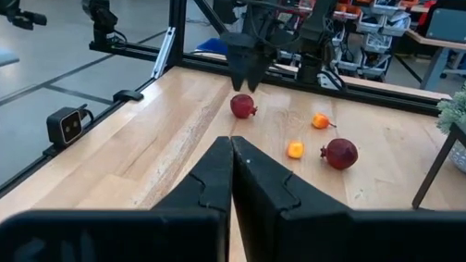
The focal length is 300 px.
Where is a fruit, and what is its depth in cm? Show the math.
Location: (340, 152)
Edges: (329, 164), (351, 142)
Size in the image = √((351 − 329)² + (164 − 142)²) = 31 px
Real size ≈ 4.8 cm
Depth = focal length × real size ÷ size in the image = 300 × 4.8 ÷ 31 = 46.5 cm
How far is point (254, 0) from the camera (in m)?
0.516
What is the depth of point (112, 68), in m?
3.060
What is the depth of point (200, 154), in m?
0.487
